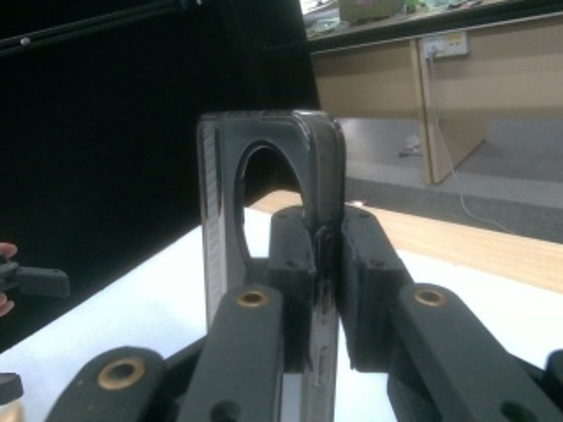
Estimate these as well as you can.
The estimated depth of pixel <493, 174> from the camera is 1754 millimeters.
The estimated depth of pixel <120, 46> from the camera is 1219 millimeters.
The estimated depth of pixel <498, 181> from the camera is 1688 millimeters.
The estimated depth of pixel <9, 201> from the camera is 1067 millimeters.
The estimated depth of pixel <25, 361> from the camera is 447 millimeters.
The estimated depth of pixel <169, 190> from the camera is 1395 millimeters.
